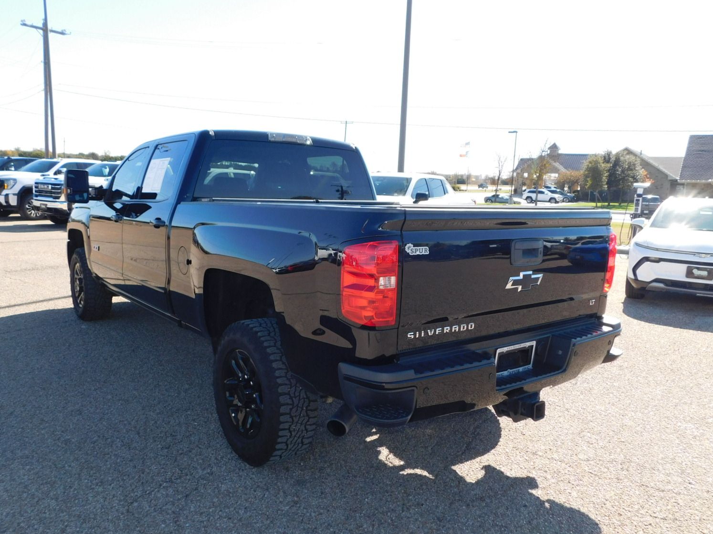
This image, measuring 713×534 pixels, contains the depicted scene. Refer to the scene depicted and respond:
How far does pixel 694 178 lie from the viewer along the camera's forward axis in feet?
144

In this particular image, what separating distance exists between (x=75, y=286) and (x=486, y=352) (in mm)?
5063

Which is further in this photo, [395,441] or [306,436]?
[395,441]

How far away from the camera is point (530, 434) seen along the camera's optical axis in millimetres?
3583

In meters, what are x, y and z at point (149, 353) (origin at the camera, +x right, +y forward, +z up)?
(-1.88, 4.91, -0.79)

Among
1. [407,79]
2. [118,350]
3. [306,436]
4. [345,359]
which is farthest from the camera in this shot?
[407,79]

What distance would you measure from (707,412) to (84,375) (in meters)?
4.74

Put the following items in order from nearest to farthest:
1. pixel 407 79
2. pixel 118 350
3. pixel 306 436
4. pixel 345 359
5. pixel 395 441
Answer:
pixel 345 359, pixel 306 436, pixel 395 441, pixel 118 350, pixel 407 79

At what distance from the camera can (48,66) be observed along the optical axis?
33.4 m

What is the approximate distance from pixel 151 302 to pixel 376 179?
292 inches

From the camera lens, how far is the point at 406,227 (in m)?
2.38

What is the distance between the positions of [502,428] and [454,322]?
1.43 metres

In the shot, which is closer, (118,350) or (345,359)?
(345,359)

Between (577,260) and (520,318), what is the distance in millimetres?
566

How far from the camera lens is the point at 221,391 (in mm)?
3213

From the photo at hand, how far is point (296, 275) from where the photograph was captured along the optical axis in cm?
265

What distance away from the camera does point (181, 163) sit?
395cm

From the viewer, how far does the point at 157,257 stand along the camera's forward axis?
4.09 m

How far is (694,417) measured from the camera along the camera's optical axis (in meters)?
3.88

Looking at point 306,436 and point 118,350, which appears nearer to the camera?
point 306,436

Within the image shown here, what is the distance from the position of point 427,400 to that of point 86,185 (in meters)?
4.18

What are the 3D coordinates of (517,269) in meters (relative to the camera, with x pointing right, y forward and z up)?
(0.83, 2.82, -0.01)

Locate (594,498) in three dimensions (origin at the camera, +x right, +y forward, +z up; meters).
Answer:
(1.24, 2.85, -1.21)
